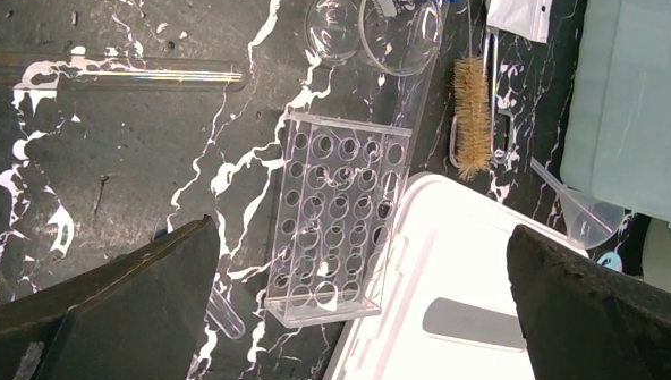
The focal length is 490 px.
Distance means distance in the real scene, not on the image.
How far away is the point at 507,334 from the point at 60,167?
40.0 cm

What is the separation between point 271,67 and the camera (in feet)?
0.996

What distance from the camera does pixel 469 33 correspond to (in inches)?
14.67

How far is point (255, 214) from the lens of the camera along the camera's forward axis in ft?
1.049

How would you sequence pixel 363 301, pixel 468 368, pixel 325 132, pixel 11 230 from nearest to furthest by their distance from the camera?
pixel 11 230, pixel 325 132, pixel 363 301, pixel 468 368

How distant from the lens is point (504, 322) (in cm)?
46.1

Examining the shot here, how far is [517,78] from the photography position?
1.384 ft

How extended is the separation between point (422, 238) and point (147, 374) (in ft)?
0.972

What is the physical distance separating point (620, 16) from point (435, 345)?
331 mm

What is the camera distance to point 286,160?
321 mm

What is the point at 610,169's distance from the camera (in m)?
0.421

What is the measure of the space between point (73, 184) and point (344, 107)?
16.9cm

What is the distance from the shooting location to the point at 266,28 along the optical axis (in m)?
0.296

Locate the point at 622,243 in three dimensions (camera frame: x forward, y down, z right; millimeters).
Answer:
(579, 66, 353)

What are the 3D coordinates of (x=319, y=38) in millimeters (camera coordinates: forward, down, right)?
(314, -98, -10)

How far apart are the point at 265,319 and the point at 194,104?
151 millimetres

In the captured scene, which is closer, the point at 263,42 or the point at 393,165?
the point at 263,42

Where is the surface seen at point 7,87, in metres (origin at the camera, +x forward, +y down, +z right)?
(0.238, -0.048, -0.155)

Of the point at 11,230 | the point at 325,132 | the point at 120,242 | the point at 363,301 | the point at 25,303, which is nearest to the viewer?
the point at 25,303

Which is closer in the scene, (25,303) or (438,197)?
(25,303)

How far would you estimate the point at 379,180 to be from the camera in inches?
14.29

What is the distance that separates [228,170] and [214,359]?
124 mm

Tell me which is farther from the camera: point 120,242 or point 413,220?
point 413,220
